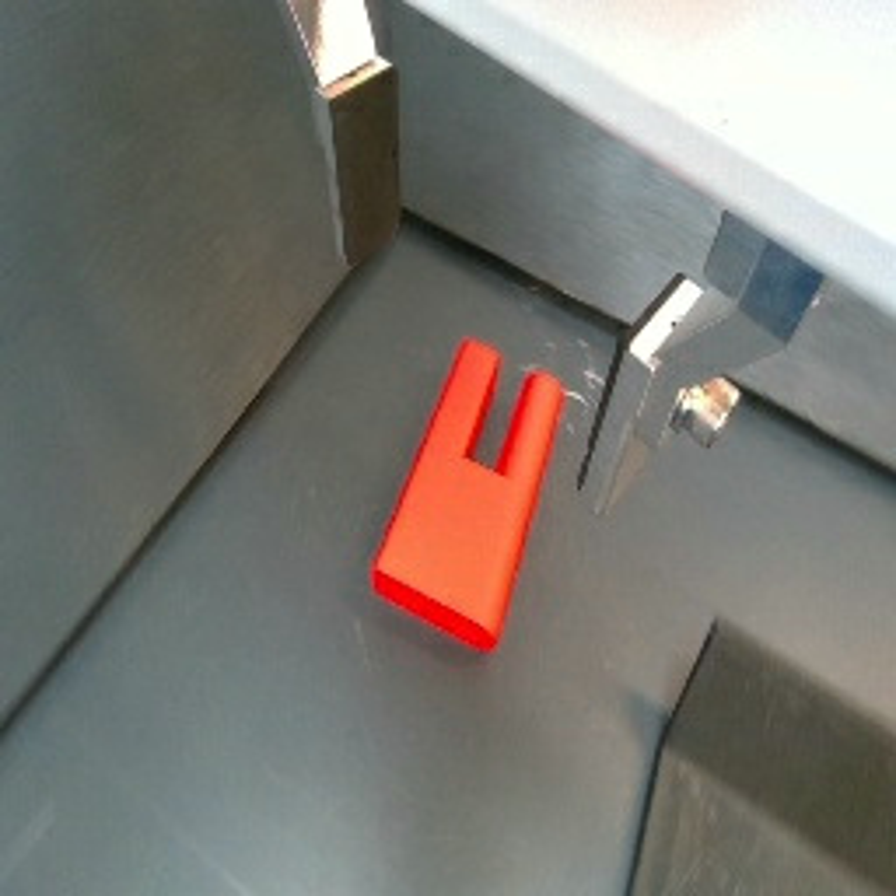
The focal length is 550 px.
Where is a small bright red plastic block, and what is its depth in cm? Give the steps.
Location: (449, 554)
Edges: (415, 469), (529, 515)
Apparent span = sqrt((529 - 415)^2 + (515 - 469)^2) = 123 px
Physical span: about 4.9 cm
Depth = focal length * physical span / apparent span = 550 * 4.9 / 123 = 21.9 cm
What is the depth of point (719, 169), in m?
0.066
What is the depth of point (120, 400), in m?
0.217
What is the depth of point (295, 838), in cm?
18.5
